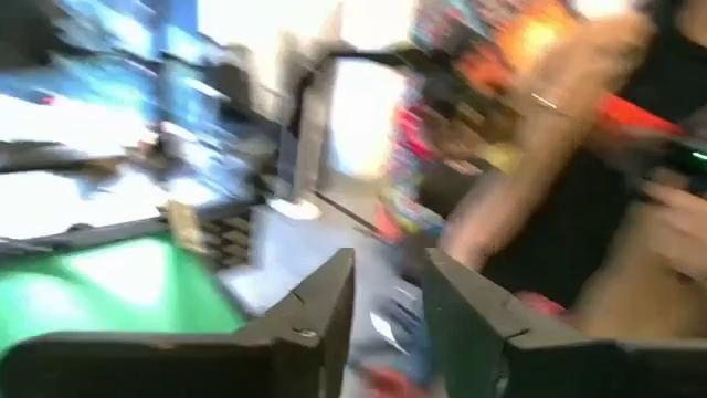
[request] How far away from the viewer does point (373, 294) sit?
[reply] It's 204cm away.
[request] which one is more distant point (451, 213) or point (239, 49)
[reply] I think point (239, 49).
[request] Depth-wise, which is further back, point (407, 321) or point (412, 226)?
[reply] Farther: point (412, 226)
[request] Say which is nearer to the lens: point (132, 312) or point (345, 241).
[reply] Point (132, 312) is nearer.
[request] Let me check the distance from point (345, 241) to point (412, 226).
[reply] Close to 57cm.
